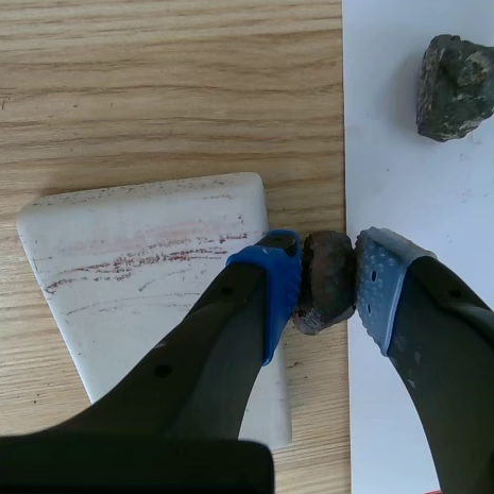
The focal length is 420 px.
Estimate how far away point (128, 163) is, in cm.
10.9
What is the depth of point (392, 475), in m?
0.185
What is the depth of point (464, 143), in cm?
11.7
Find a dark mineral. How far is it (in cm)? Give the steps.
Location: (464, 77)
Edge pixels: (449, 139), (475, 44)
Span in pixels = √((475 − 449)² + (139 − 44)²) = 98 px
Actual span ≈ 2.1 cm
Depth = focal length × actual span / span in pixels = 420 × 2.1 / 98 = 9.0 cm
